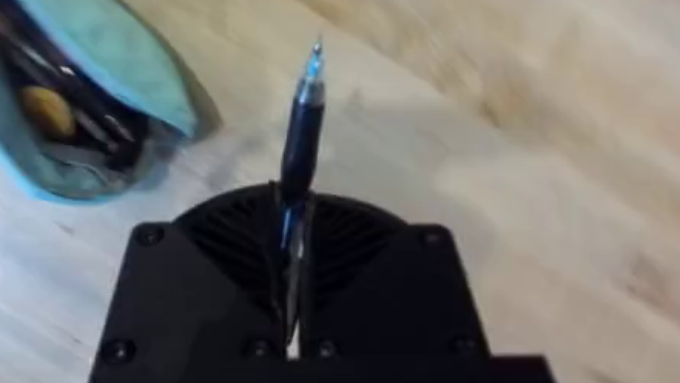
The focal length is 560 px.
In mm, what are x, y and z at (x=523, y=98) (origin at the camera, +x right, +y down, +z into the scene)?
(122, -63, 389)

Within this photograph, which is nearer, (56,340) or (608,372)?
(56,340)

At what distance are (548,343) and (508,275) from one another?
2.16 inches

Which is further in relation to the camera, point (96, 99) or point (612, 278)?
point (612, 278)

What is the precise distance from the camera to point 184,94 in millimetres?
311

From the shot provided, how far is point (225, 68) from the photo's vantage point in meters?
0.367

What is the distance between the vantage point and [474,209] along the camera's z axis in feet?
1.297

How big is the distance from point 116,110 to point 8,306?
0.161 meters

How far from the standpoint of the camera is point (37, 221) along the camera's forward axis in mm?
368

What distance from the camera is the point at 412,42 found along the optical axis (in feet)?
1.236

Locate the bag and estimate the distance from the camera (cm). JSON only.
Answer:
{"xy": [19, 50], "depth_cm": 32.0}

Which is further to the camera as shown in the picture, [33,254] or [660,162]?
[660,162]

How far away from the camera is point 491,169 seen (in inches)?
15.47

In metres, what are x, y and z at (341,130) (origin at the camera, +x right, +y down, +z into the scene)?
(0.001, -0.041, 0.380)

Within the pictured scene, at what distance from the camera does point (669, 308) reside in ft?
1.364

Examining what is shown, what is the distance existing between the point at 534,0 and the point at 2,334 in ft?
1.393

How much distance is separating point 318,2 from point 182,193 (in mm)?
157

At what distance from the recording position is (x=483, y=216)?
0.397m
